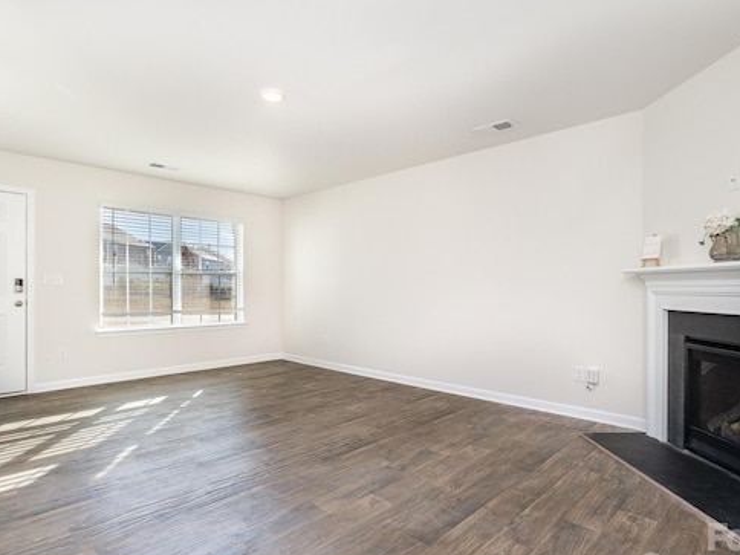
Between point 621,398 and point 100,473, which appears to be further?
point 621,398

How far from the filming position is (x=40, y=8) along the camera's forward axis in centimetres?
214

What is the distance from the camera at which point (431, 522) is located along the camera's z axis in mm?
1985

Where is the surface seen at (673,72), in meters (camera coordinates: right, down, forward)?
(1.99, -1.34, 2.74)

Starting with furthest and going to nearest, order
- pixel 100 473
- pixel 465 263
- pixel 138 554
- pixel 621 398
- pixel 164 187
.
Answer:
1. pixel 164 187
2. pixel 465 263
3. pixel 621 398
4. pixel 100 473
5. pixel 138 554

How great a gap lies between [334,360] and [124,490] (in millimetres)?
3549

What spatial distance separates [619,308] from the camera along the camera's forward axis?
132 inches

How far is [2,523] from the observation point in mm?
2007

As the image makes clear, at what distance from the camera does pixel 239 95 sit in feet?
10.0

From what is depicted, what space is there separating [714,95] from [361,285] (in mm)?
3817

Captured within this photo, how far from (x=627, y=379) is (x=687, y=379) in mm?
521

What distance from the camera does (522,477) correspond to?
2425 mm

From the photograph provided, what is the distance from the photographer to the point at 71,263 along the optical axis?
15.6 feet

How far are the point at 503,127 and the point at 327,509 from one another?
10.5 feet

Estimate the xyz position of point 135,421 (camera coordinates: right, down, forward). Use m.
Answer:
(-1.97, 1.21, 3.53)

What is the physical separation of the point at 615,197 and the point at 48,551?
4155 mm

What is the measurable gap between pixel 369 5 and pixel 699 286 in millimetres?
2598

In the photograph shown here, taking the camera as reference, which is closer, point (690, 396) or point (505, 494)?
point (505, 494)

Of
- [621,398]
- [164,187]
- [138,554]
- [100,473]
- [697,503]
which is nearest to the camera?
[138,554]

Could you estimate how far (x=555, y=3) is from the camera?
2.09 metres

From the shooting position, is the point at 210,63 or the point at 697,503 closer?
the point at 697,503

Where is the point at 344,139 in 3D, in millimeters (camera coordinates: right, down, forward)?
(-232, -1283, 3958)

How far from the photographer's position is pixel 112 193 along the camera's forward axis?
5.02 meters
